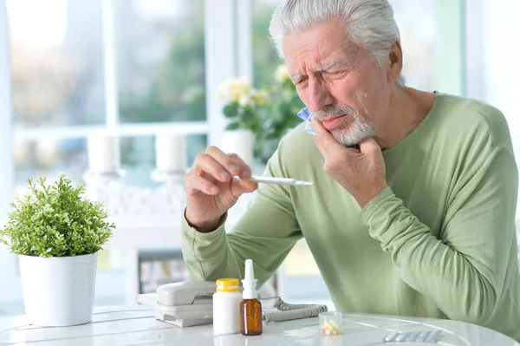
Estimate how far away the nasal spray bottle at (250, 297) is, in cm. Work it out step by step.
Edges: (251, 259), (251, 335)
Real size ≈ 10.5 cm
Size in pixels = 335 - 259 = 76 px
Focal length ≈ 1260 px
Distance from the camera = focal length · real size / size in pixels = 1260 · 10.5 / 76 = 174.1 cm
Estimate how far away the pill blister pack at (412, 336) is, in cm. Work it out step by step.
Edges: (385, 336), (441, 336)
Real size ≈ 7.5 cm
Size in pixels = 441 - 385 = 56 px
Distance from the camera = focal length · real size / size in pixels = 1260 · 7.5 / 56 = 168.8 cm
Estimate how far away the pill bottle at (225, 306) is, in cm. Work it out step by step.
Edges: (226, 278), (226, 334)
Real size ≈ 7.9 cm
Size in pixels = 334 - 278 = 56 px
Distance from the camera = focal length · real size / size in pixels = 1260 · 7.9 / 56 = 177.8 cm
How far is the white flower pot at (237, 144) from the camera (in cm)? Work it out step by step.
Edges: (247, 130), (247, 164)
Real size ≈ 8.7 cm
Size in pixels = 164 - 130 = 34 px
Distance from the camera = focal length · real size / size in pixels = 1260 · 8.7 / 34 = 322.4 cm
